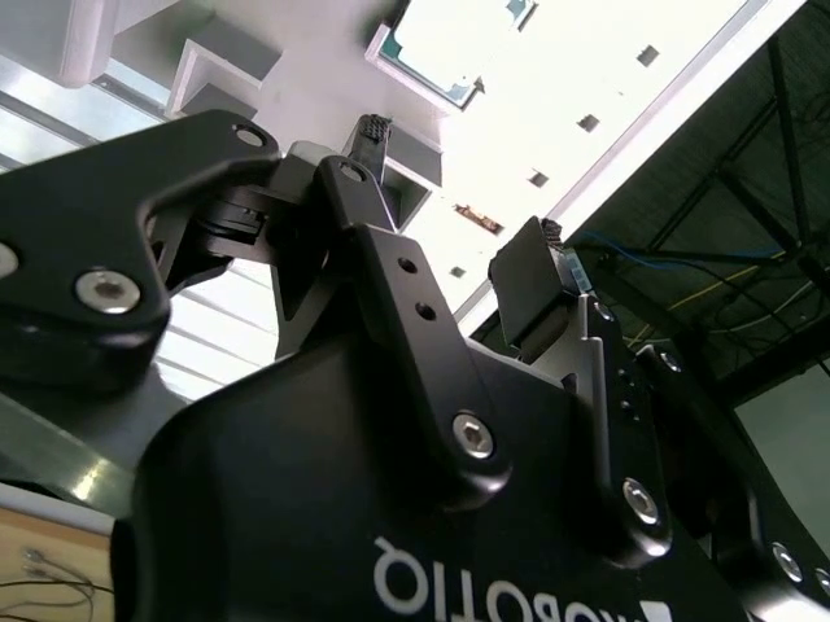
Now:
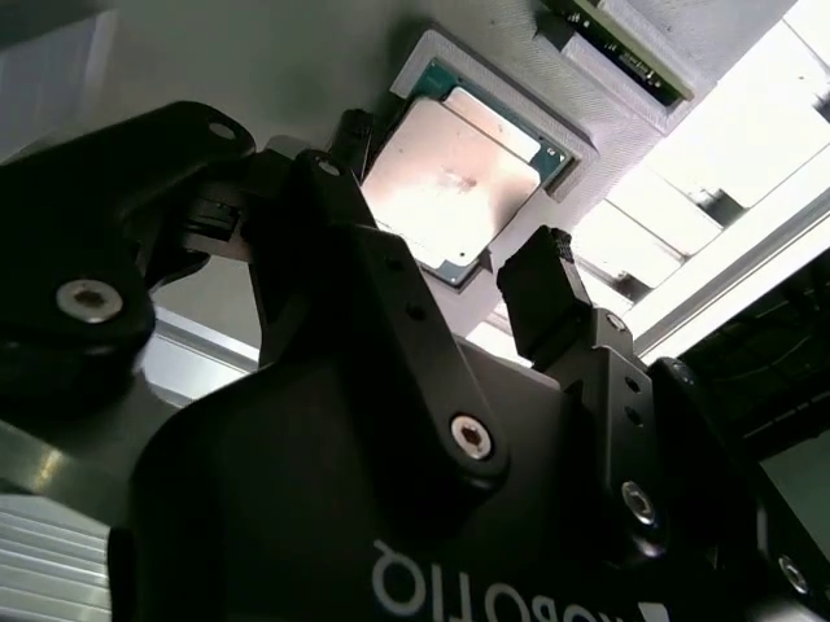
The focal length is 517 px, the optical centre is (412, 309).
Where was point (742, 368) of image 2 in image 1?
[742, 319]
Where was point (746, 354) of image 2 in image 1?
[745, 304]
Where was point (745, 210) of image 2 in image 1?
[664, 52]
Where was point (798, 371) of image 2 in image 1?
[796, 322]
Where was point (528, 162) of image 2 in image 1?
[509, 4]
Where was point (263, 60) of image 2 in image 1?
out of view
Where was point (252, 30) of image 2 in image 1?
out of view
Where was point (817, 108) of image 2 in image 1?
out of view
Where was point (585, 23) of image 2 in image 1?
out of view
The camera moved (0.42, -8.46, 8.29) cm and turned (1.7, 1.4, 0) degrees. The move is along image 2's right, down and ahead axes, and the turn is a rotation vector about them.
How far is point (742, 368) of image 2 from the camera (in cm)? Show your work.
In image 1: (742, 319)
Lens distortion: small
Without the rotation = (742, 319) rotated by (-1.7, -1.4, 0) degrees = (725, 334)
Disparity in y = 334 - 368 = -34 px
Pixels from centre = 334 - 309 = 25 px
Depth = (focal length × move down - pixels from centre × move ahead) / disparity = (517 × (-8.46) - 25 × 8.29) / (-34) = (-4373.82 - 207.25) / (-34) = -4581.07 / (-34) = 134.7 cm
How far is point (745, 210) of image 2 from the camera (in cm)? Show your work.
In image 1: (664, 52)
Lens distortion: small
Without the rotation = (664, 52) rotated by (-1.7, -1.4, 0) degrees = (645, 74)
Disparity in y = 74 - 210 = -136 px
Pixels from centre = 74 - 309 = -235 px
Depth = (focal length × move down - pixels from centre × move ahead) / disparity = (517 × (-8.46) - (-235) × 8.29) / (-136) = (-4373.82 - (-1948.15)) / (-136) = -2425.67 / (-136) = 17.8 cm
